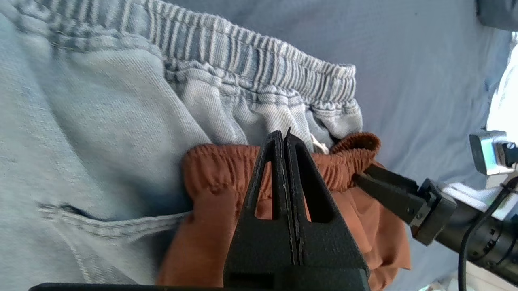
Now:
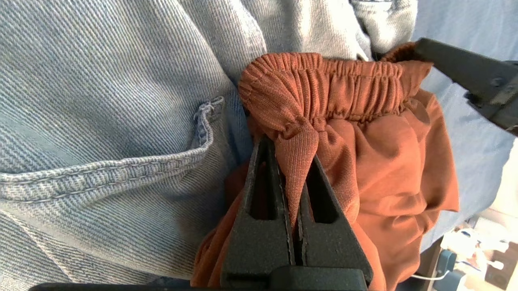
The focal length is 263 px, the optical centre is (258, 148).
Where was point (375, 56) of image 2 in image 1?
[334, 140]
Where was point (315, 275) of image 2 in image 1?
on the gripper
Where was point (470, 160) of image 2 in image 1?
hidden
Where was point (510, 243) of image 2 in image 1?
out of view
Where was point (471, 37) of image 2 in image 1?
[424, 119]
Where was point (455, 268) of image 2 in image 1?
out of view
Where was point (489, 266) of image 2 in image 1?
out of view
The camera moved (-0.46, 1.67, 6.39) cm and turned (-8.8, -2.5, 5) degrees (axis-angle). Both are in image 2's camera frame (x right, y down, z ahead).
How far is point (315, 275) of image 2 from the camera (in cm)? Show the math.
Match in image 1: it moves with the camera, so can't triangulate
Depth ≈ 6.4 cm
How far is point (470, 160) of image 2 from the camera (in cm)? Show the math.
Match in image 1: hidden, so can't triangulate
Depth ≈ 67.1 cm
